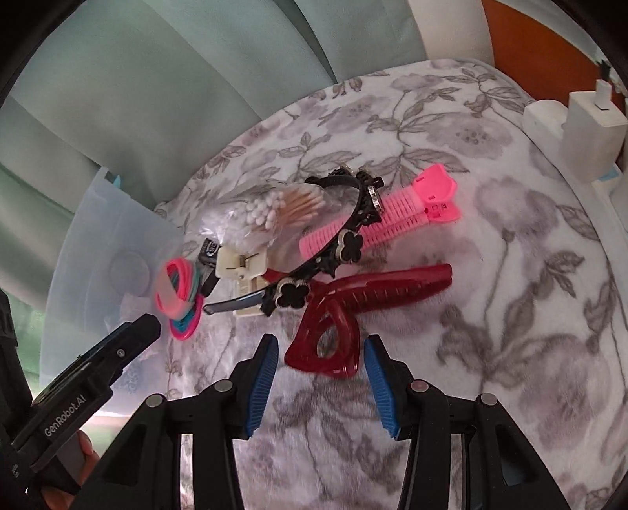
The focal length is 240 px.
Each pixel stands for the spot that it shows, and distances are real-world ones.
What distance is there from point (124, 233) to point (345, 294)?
27.1 centimetres

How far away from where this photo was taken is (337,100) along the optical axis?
23.7 cm

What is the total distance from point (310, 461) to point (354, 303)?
0.361 ft

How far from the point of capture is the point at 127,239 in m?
0.223

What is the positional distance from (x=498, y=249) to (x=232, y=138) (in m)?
0.359

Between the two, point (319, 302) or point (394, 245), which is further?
point (394, 245)

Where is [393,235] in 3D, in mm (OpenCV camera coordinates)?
(47, -26, 144)

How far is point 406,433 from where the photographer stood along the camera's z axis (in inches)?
2.52

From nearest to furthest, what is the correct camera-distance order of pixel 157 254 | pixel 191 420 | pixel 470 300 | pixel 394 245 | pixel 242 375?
pixel 191 420 < pixel 242 375 < pixel 470 300 < pixel 394 245 < pixel 157 254

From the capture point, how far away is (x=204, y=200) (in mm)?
312

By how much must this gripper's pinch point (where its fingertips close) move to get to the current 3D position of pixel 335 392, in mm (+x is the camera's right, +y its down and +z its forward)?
(10, 34, 6)

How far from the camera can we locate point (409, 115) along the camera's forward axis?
0.578 feet

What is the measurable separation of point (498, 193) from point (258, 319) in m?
0.198

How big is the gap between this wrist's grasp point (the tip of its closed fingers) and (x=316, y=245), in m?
0.060

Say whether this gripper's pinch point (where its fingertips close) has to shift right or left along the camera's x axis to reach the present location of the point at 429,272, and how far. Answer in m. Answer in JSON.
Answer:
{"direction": "right", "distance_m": 0.054}

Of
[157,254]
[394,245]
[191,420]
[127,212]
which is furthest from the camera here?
[157,254]

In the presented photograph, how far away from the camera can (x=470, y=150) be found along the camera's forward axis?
13.7 centimetres

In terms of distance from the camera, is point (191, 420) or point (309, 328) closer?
point (191, 420)

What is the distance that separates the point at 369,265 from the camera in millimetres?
152

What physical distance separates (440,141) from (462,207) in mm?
68

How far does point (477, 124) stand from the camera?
0.455 feet

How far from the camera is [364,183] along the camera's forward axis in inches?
5.46

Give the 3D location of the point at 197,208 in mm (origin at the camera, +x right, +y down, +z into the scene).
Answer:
(-178, -102, 317)

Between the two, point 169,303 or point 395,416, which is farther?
point 169,303

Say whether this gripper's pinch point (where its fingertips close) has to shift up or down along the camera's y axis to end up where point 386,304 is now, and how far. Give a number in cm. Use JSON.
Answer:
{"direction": "up", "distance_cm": 2.2}

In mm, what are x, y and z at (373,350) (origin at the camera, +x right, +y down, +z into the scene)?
(25, 33, 101)

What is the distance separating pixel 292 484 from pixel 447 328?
0.147 m
